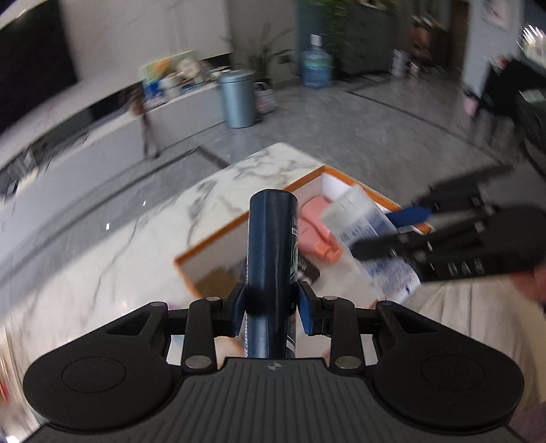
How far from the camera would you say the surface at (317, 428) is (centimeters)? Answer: 4
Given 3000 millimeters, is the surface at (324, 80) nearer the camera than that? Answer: yes
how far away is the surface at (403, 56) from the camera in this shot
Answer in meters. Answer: 2.71
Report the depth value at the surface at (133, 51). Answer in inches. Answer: 48
